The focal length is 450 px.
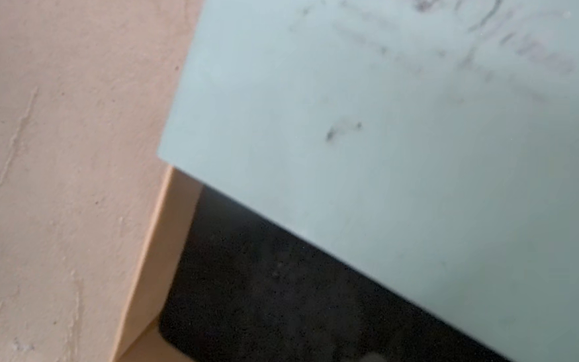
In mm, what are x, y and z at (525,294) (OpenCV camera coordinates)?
(41, 18, 74)

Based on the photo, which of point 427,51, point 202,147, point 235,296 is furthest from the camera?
point 235,296

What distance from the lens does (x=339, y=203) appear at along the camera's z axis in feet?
0.280

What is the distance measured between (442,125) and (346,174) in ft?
0.065

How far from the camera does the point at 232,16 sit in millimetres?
87

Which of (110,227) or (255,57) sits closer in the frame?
(255,57)

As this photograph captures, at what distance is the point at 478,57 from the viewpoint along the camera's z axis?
7.0 cm

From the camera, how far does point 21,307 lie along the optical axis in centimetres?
18.1

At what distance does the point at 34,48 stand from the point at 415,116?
0.133m

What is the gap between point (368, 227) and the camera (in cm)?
8.4

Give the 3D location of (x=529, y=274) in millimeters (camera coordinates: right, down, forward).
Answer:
(42, 15, 73)

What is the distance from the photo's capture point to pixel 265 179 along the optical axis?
0.297 ft

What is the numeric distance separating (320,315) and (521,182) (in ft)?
0.188

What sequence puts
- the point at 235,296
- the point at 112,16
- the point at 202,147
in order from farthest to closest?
the point at 112,16
the point at 235,296
the point at 202,147

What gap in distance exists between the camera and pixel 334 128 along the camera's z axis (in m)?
0.083

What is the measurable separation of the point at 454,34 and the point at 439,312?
0.047 meters

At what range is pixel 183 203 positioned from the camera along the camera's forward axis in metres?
0.112

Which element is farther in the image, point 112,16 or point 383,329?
point 112,16

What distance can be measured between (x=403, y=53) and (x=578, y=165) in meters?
0.034

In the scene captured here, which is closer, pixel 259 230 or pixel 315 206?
pixel 315 206

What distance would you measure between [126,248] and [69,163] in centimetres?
3.2

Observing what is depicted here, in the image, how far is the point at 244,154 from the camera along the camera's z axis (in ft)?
0.300

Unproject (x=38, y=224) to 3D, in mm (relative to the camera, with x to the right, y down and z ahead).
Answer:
(-82, 12, 170)
